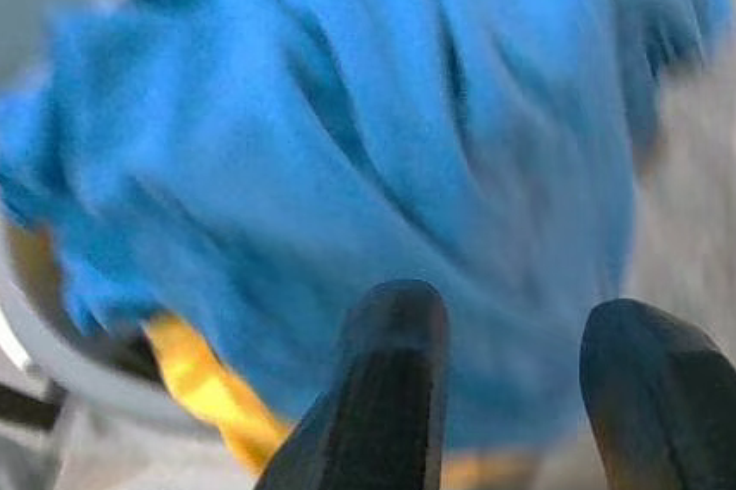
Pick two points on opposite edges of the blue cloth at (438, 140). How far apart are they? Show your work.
True size ≈ 20.4 cm
Endpoints: (83, 8), (632, 213)
Apparent size = √((632 − 83)² + (213 − 8)²) = 586 px
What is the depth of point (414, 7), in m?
0.209
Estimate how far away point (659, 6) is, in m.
0.255
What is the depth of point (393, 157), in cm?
19.3
